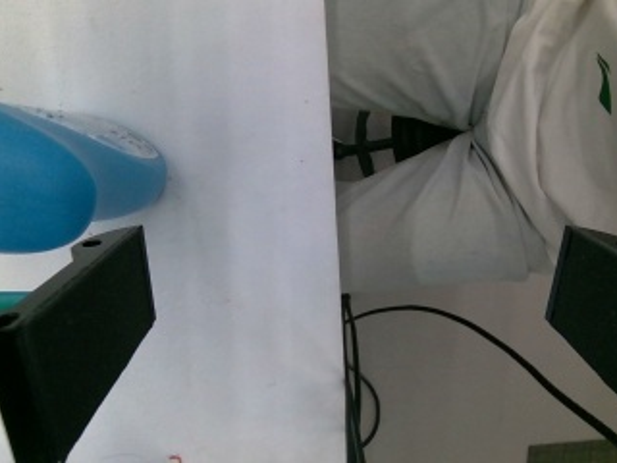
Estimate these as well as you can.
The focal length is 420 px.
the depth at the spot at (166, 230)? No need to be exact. ~31 cm.
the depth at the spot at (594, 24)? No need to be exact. ~33 cm.
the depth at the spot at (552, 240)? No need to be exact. ~40 cm.
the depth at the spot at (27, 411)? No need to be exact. ~6 cm.
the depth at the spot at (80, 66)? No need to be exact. ~28 cm.
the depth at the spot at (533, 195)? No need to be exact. ~40 cm.
